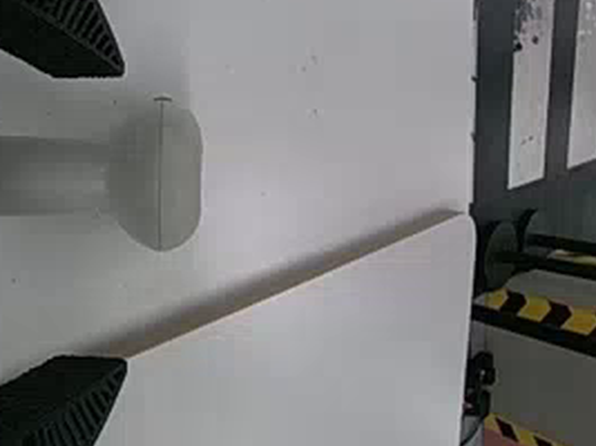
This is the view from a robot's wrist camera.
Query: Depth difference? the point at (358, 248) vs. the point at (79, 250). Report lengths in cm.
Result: 14.7 cm
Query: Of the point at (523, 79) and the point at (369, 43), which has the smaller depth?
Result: the point at (369, 43)
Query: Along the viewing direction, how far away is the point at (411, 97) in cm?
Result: 40.9 cm
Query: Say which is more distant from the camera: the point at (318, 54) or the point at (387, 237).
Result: the point at (387, 237)
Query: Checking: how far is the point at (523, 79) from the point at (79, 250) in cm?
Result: 233.9 cm
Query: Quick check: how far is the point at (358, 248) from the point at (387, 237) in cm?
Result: 3.7 cm
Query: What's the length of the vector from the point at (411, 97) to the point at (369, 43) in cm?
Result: 6.8 cm
